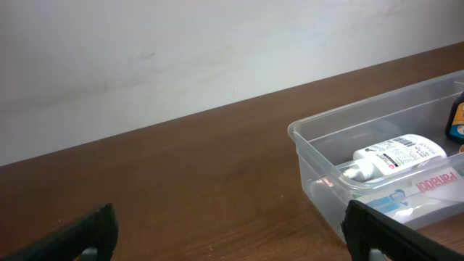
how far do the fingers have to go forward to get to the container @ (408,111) approx. 25.4 centimetres
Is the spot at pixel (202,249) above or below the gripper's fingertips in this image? below
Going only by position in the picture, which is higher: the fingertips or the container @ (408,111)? the container @ (408,111)
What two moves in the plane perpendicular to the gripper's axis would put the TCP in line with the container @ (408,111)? 26.1 centimetres right, 5.4 centimetres down
